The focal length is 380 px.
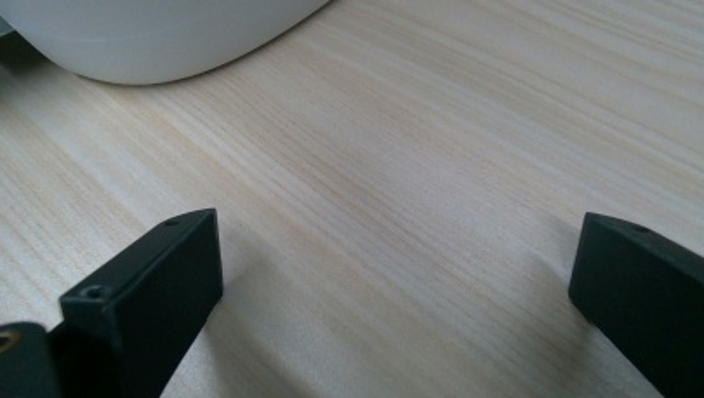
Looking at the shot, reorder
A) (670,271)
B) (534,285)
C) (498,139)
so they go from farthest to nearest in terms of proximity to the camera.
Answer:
1. (498,139)
2. (534,285)
3. (670,271)

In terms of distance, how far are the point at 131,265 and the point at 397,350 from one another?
6.4 cm

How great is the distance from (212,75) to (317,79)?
38mm

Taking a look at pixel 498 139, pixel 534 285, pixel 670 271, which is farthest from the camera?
pixel 498 139

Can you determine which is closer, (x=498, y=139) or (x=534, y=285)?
(x=534, y=285)

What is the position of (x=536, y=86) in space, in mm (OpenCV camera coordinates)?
(66, -40, 133)

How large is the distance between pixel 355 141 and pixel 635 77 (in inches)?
4.13

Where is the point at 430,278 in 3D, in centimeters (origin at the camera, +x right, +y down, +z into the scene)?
(2.1, 2.2, 10.3)

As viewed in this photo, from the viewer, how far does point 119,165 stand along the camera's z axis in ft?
0.40

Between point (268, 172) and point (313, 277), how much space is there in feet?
0.12

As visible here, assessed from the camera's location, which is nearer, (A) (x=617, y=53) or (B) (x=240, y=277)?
(B) (x=240, y=277)

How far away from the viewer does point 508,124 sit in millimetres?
126

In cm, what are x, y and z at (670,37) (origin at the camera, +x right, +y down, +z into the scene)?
(12.3, -6.2, 14.2)

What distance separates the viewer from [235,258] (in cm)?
10.7

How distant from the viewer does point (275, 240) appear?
0.11 metres

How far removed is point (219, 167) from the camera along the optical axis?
12.0 centimetres

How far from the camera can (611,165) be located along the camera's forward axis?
118 mm

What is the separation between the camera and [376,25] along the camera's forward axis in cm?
14.8

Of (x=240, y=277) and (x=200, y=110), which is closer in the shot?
(x=240, y=277)

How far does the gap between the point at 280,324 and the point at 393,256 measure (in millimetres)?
35

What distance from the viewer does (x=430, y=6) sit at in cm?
15.3

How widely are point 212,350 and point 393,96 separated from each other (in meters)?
0.10

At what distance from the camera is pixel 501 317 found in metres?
0.10
